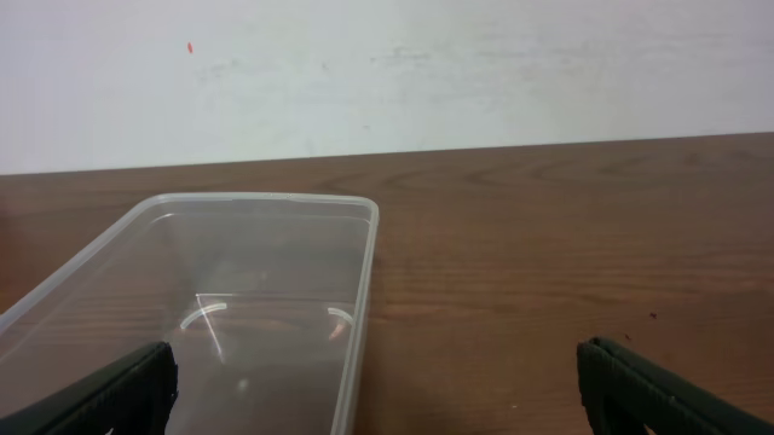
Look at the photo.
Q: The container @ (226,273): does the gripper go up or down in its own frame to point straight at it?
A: Down
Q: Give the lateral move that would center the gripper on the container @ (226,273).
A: Left: 14.6 cm
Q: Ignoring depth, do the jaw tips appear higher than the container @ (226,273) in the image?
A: No
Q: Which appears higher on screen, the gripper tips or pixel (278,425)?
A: The gripper tips
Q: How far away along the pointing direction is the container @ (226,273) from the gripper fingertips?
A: 22.2 cm
